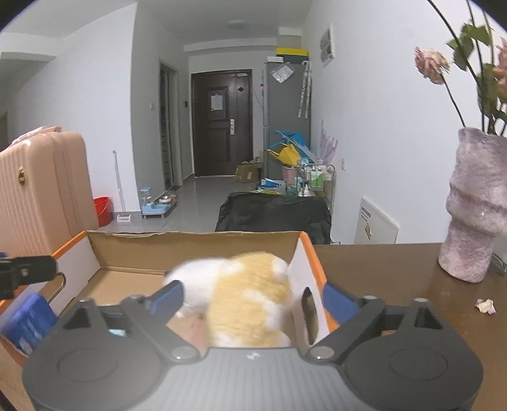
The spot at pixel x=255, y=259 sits 18.6 centimetres from the camera.
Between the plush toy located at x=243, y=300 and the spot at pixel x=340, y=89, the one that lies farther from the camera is the spot at pixel x=340, y=89.
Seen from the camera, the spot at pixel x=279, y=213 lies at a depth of 103.3 centimetres.
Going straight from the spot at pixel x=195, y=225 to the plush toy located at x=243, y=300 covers 239.0 centimetres.
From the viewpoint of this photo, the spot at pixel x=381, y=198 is 101.2 centimetres away.
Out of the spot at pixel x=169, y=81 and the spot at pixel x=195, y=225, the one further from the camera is the spot at pixel x=169, y=81.
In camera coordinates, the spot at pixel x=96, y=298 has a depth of 26.0 centimetres.
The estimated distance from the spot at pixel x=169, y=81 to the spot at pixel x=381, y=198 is 369.0 centimetres.
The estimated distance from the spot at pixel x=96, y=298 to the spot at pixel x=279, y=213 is 85.3 centimetres.
